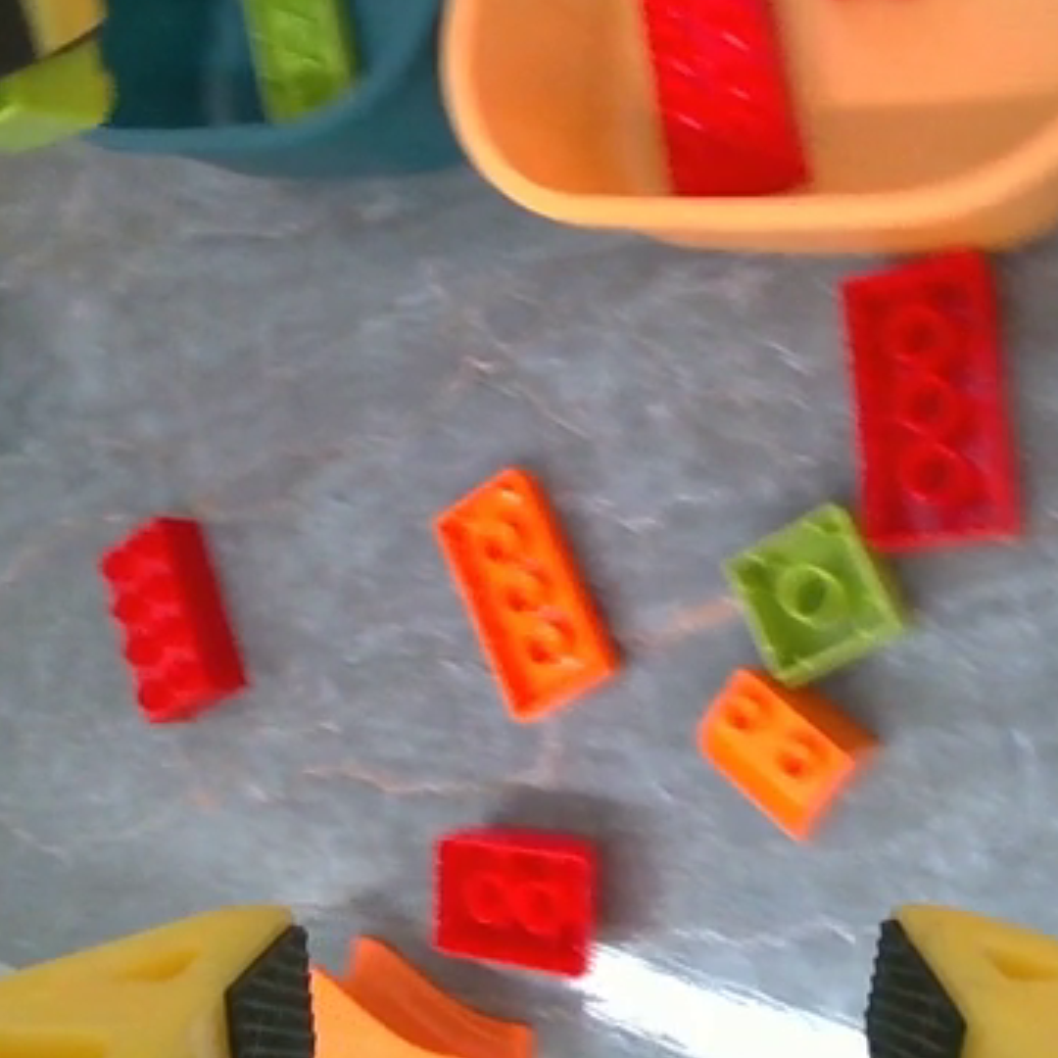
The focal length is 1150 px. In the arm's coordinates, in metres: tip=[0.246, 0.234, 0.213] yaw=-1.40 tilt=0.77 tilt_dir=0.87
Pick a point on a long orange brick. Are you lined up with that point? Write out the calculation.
Long orange brick: pixel (527, 592)
Going straight down, the gripper lands at: (1042, 759)
Error right in the image ≈ -0.133 m
Error up in the image ≈ 0.040 m
Image right, in the arm's axes = (cos(yaw), sin(yaw)) = (cos(-1.40), sin(-1.40)) = (0.170, -0.985)
Image up, in the arm's axes = (-sin(yaw), cos(yaw)) = (0.985, 0.170)
Move = error right × image right + error up × image up = -0.133 × (0.170, -0.985) + 0.040 × (0.985, 0.170) = (0.017, 0.138) m
Goal = tip + move = (0.246, 0.234) + (0.017, 0.138) = (0.263, 0.372) m
Length of the move = √(0.017² + 0.138²) = 0.139 m
Lined up (within 0.02 m)? 0.139 ≥ 0.02, so no
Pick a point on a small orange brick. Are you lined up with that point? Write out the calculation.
Small orange brick: pixel (783, 745)
Going straight down, the gripper lands at: (1042, 759)
Error right in the image ≈ -0.050 m
Error up in the image ≈ 0.004 m
Image right, in the arm's axes = (cos(yaw), sin(yaw)) = (cos(-1.40), sin(-1.40)) = (0.170, -0.985)
Image up, in the arm's axes = (-sin(yaw), cos(yaw)) = (0.985, 0.170)
Move = error right × image right + error up × image up = -0.050 × (0.170, -0.985) + 0.004 × (0.985, 0.170) = (-0.005, 0.050) m
Goal = tip + move = (0.246, 0.234) + (-0.005, 0.050) = (0.241, 0.284) m
Length of the move = √((-0.005)² + 0.050²) = 0.050 m
Lined up (within 0.02 m)? 0.050 ≥ 0.02, so no
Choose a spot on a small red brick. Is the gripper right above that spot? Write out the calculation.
Small red brick: pixel (515, 897)
Going straight down, the gripper lands at: (1042, 759)
Error right in the image ≈ -0.130 m
Error up in the image ≈ -0.041 m
Image right, in the arm's axes = (cos(yaw), sin(yaw)) = (cos(-1.40), sin(-1.40)) = (0.170, -0.985)
Image up, in the arm's axes = (-sin(yaw), cos(yaw)) = (0.985, 0.170)
Move = error right × image right + error up × image up = -0.130 × (0.170, -0.985) + (-0.041) × (0.985, 0.170) = (-0.062, 0.121) m
Goal = tip + move = (0.246, 0.234) + (-0.062, 0.121) = (0.184, 0.355) m
Length of the move = √((-0.062)² + 0.121²) = 0.136 m
Lined up (within 0.02 m)? 0.136 ≥ 0.02, so no
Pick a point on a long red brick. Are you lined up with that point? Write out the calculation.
Long red brick: pixel (930, 395)
Going straight down, the gripper lands at: (1042, 759)
Error right in the image ≈ -0.018 m
Error up in the image ≈ 0.082 m
Image right, in the arm's axes = (cos(yaw), sin(yaw)) = (cos(-1.40), sin(-1.40)) = (0.170, -0.985)
Image up, in the arm's axes = (-sin(yaw), cos(yaw)) = (0.985, 0.170)
Move = error right × image right + error up × image up = -0.018 × (0.170, -0.985) + 0.082 × (0.985, 0.170) = (0.078, 0.032) m
Goal = tip + move = (0.246, 0.234) + (0.078, 0.032) = (0.324, 0.266) m
Length of the move = √(0.078² + 0.032²) = 0.084 m
Lined up (within 0.02 m)? 0.084 ≥ 0.02, so no
